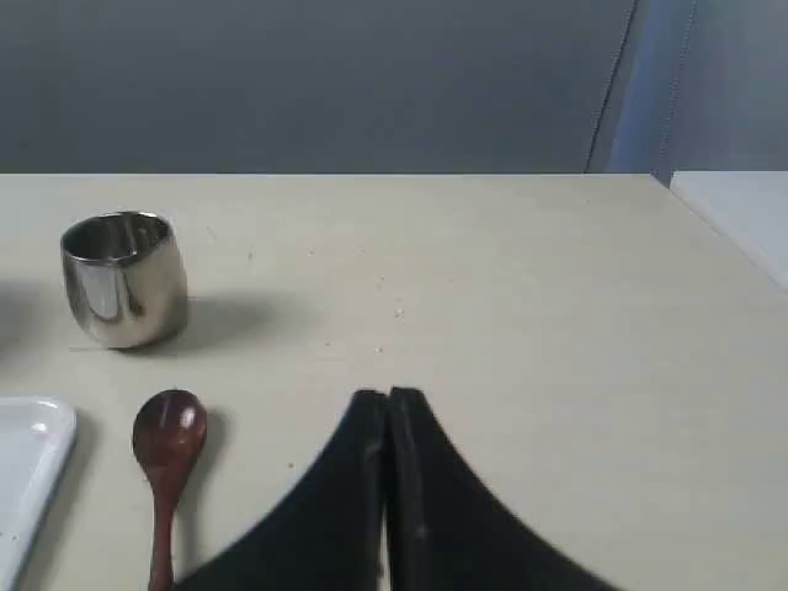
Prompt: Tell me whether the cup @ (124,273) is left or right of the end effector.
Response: left

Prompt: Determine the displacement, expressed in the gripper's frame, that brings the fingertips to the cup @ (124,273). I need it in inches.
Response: left: 6.3 in, then down: 2.4 in, then forward: 9.8 in

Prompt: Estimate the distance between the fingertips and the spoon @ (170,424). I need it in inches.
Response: around 10.0 in

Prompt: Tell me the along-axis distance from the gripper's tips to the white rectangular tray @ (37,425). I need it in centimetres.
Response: around 19.8 cm

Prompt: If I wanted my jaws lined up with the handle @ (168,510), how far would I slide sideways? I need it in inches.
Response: left: 4.3 in

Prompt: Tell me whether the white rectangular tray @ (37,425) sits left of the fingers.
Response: yes

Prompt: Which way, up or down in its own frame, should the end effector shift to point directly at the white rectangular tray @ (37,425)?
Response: down

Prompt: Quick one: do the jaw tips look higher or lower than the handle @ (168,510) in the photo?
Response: higher

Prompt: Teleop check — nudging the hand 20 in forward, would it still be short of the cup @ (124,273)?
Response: no

